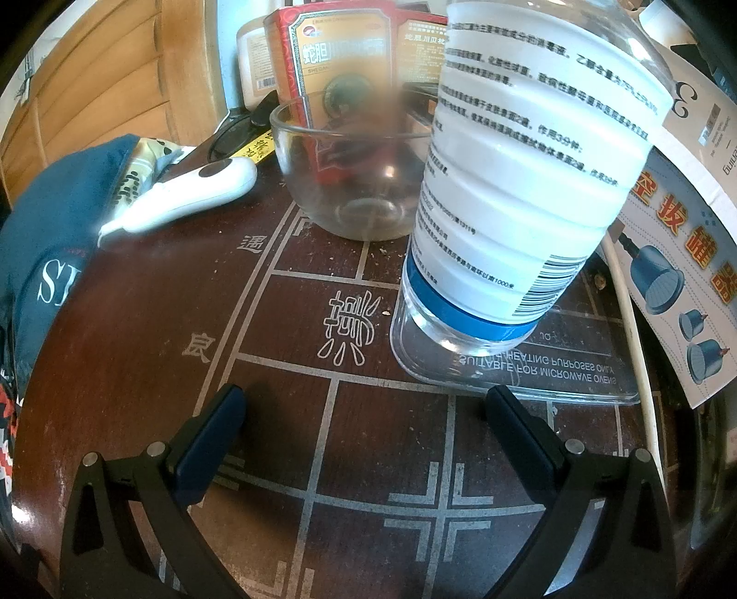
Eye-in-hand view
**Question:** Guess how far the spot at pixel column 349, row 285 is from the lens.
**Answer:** 0.154 m

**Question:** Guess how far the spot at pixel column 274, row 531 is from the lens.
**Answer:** 0.083 m

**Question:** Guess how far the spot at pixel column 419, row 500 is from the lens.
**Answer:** 0.093 m

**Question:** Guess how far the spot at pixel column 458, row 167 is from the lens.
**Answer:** 0.067 m

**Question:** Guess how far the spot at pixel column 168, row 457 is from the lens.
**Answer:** 0.060 m

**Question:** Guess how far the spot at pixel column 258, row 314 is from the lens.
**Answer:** 0.143 m

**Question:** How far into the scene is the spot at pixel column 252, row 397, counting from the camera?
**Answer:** 0.117 m

